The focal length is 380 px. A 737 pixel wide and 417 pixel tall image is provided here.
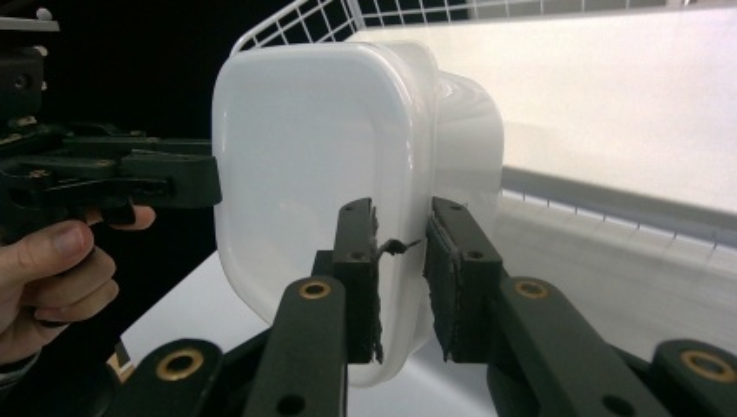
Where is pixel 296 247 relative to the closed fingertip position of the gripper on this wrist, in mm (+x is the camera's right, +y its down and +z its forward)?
(-39, 10, 49)

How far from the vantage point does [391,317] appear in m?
0.107

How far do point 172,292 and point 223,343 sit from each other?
143 mm

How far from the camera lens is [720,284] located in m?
0.274

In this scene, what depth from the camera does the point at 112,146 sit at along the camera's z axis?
194mm

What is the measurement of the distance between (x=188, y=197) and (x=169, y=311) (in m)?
0.380

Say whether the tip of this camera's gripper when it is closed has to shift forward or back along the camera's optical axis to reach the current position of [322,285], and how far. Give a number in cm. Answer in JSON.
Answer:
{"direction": "back", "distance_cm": 4.1}

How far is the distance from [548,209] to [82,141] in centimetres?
37.3

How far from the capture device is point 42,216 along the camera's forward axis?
0.160 meters

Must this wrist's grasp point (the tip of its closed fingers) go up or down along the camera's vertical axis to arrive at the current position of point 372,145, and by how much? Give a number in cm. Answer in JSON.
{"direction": "up", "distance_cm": 2.6}

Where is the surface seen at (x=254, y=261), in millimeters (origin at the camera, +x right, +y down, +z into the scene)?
(-54, 25, 179)

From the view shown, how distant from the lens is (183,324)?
0.457 metres

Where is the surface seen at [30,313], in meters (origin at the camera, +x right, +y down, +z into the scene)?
(-0.187, 0.059, 0.209)

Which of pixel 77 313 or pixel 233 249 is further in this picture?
pixel 77 313

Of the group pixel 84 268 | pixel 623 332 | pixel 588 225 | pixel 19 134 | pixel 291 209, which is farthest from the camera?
pixel 588 225

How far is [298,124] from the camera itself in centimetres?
15.5

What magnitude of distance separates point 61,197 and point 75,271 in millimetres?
70

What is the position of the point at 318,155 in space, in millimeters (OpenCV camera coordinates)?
(-19, -20, 146)

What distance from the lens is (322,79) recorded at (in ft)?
0.444

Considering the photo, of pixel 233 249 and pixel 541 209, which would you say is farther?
pixel 541 209

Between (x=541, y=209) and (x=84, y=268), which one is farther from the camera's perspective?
(x=541, y=209)

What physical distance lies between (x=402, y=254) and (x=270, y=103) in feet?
0.329

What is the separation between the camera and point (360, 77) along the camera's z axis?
4.53 inches

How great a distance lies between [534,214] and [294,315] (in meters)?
0.358

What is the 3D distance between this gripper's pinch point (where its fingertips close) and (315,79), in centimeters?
6.7

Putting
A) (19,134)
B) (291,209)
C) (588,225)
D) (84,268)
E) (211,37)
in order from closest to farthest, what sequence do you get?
(291,209), (19,134), (84,268), (588,225), (211,37)

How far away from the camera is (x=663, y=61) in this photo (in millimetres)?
201
